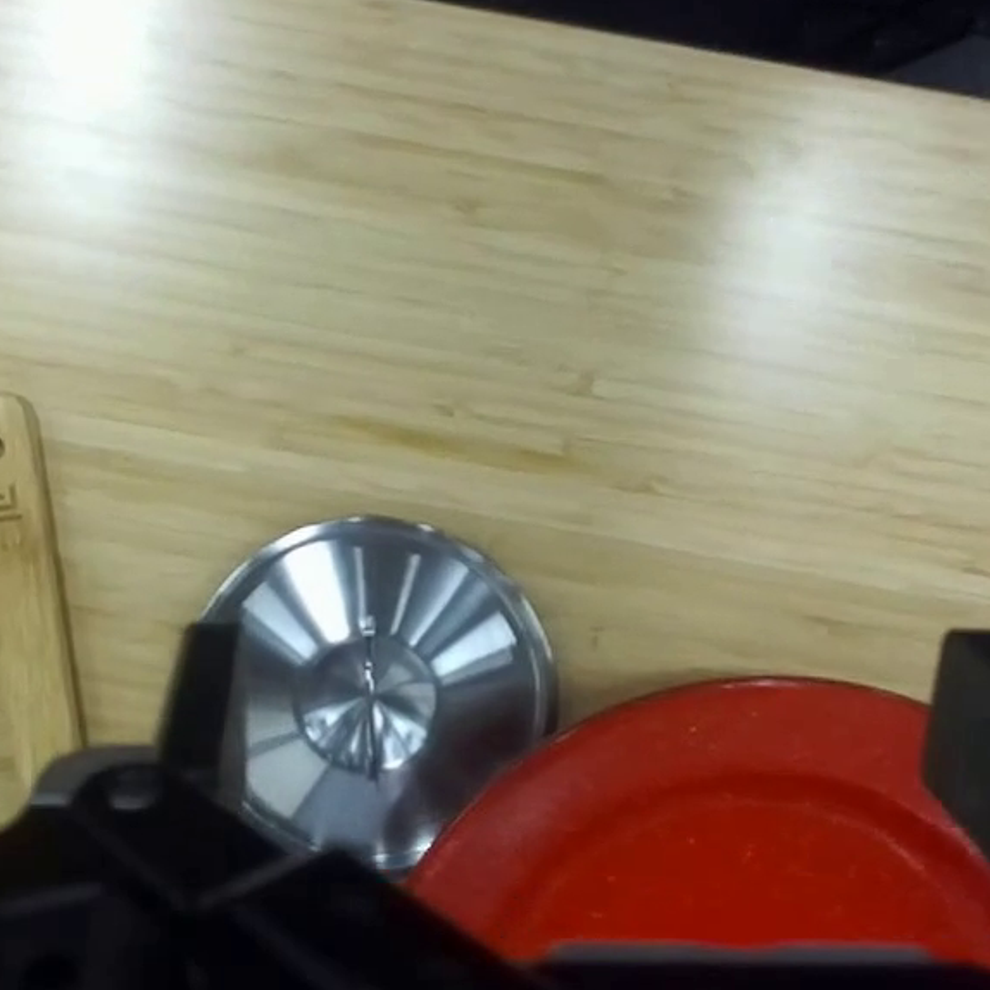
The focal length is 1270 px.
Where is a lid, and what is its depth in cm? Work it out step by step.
Location: (380, 690)
Edges: (243, 564), (471, 797)
Apparent span = √((471 - 243)² + (797 - 564)²) = 326 px
Physical span ≈ 10.5 cm
Distance from the camera = focal length · physical span / apparent span = 1270 · 10.5 / 326 = 40.9 cm
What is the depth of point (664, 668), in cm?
40.9
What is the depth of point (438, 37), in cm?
38.3
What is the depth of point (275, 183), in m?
0.39
